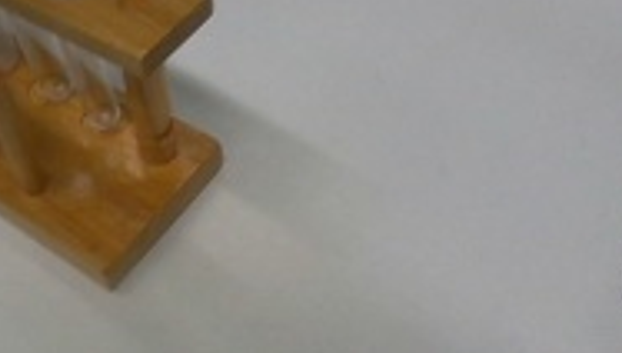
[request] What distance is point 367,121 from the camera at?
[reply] 30.3 cm
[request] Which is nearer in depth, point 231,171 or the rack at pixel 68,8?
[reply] The rack at pixel 68,8
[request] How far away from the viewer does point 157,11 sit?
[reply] 21.0 cm
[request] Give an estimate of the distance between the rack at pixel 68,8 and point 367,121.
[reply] 13.7 cm
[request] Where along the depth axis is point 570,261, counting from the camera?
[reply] 26.9 cm
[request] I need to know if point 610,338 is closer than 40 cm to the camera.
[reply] Yes
